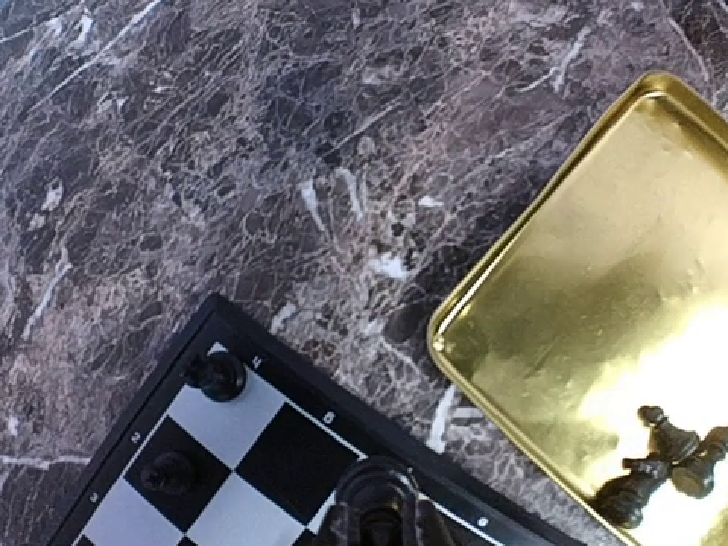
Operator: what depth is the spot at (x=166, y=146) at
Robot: 0.221 meters.
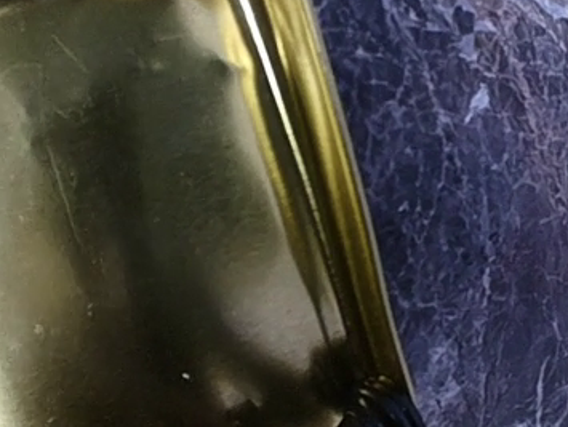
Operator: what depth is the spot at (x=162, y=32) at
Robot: 0.080 meters.
